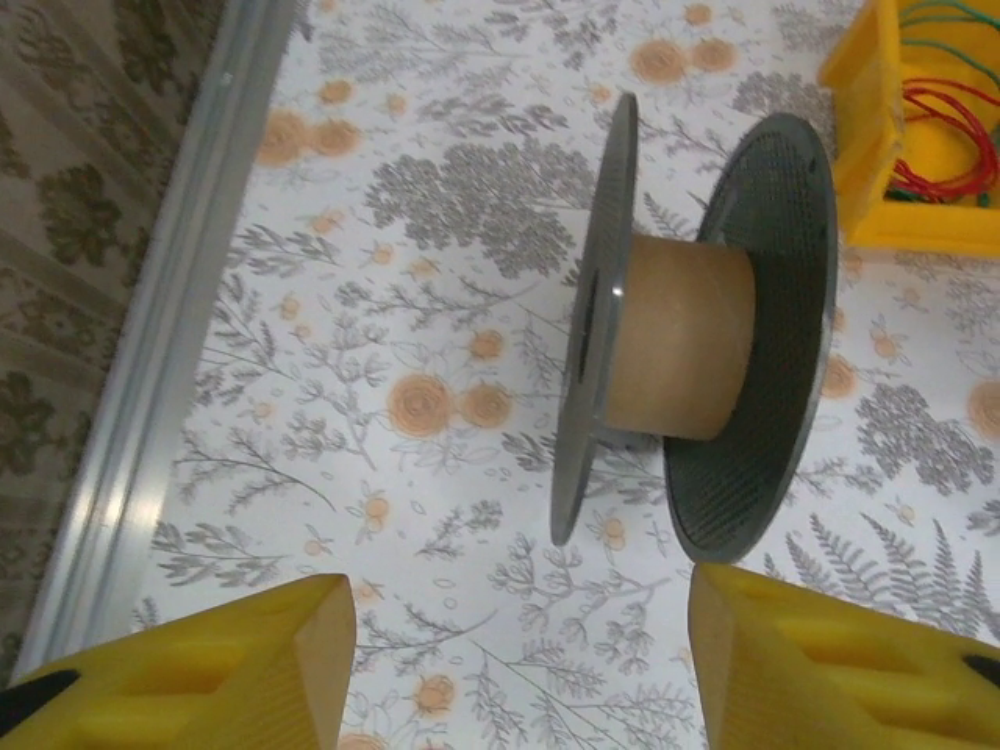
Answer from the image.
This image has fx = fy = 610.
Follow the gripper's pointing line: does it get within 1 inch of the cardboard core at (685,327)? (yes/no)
No
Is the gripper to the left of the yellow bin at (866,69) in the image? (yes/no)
Yes
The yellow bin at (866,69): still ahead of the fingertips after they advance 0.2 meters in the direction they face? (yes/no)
Yes
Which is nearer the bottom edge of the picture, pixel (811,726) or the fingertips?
Pixel (811,726) is closer to the bottom edge than the fingertips.
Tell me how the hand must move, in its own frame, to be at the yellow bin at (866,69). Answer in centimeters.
Move the gripper 22.5 centimeters to the right, 8.0 centimeters up and 35.9 centimeters forward.
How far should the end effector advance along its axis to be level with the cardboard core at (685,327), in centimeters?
14.8 centimeters from the fingertips.
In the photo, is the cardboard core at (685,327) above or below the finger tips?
The cardboard core at (685,327) appears above the finger tips in the photo.
